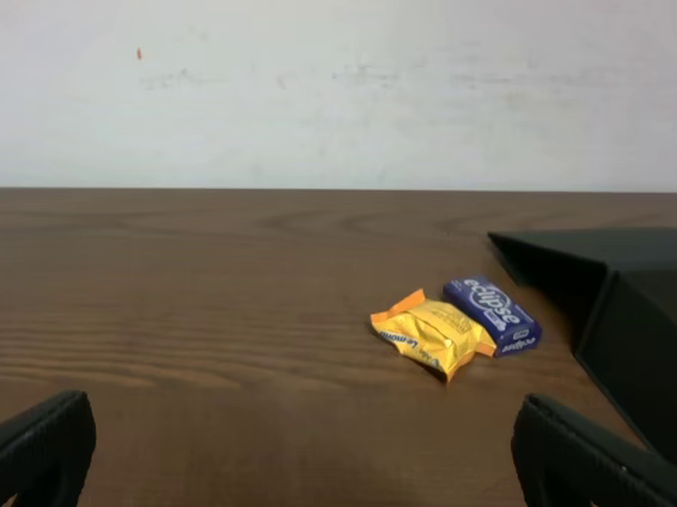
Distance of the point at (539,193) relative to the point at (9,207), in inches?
around 26.7 in
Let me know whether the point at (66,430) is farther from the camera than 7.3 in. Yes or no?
no
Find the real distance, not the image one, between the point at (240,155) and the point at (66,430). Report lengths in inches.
around 21.2 in
